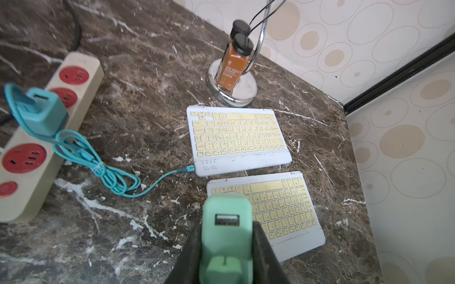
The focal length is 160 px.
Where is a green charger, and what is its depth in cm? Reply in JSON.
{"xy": [226, 238], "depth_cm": 7.8}
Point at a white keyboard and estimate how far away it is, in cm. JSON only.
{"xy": [237, 141], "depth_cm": 35.8}
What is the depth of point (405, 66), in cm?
52.0
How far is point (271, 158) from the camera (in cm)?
37.3
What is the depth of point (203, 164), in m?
0.30
